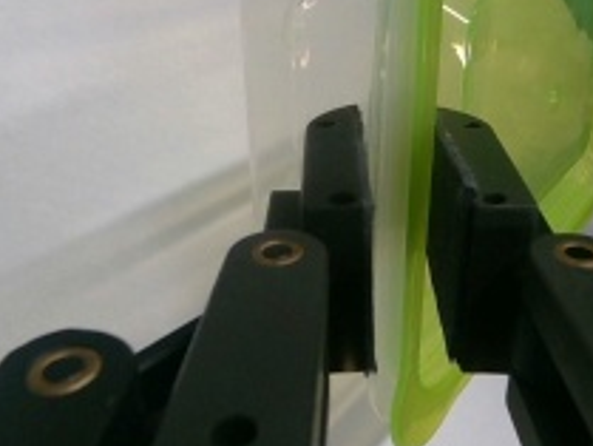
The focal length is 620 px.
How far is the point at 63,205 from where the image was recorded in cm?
17.2

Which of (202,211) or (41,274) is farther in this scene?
(202,211)

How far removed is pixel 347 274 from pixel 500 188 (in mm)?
24

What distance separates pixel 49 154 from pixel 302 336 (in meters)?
0.136

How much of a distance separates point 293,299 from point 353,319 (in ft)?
0.066

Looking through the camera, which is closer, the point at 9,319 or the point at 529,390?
the point at 529,390

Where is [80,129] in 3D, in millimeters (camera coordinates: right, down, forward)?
(-62, -28, 184)

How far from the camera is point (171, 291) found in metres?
0.180

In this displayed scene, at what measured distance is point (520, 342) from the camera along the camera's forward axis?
78 mm

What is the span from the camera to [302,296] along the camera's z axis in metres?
0.067

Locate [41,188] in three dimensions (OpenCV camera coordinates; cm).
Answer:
(-6.8, -0.9, 17.0)

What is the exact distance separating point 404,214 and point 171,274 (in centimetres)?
9.7

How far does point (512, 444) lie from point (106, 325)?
157 millimetres

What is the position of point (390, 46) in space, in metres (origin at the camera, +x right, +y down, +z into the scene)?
(0.015, -0.028, 0.096)

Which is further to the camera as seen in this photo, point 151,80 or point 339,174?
point 151,80

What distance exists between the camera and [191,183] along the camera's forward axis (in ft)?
0.649

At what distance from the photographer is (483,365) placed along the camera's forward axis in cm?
8.8

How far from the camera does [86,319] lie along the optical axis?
164 millimetres

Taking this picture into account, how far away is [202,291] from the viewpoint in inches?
7.31

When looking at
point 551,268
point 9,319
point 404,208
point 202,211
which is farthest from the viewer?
point 202,211

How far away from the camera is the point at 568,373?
6.2cm

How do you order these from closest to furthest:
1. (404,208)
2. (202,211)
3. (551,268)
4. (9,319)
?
(551,268)
(404,208)
(9,319)
(202,211)
